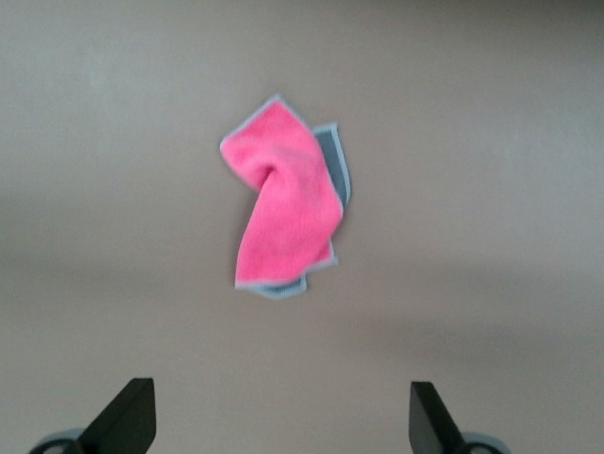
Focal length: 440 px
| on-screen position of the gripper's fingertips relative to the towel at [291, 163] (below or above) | below |
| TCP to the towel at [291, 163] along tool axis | 0.327 m |
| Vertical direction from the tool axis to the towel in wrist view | up |
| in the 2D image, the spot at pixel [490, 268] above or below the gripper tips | above |
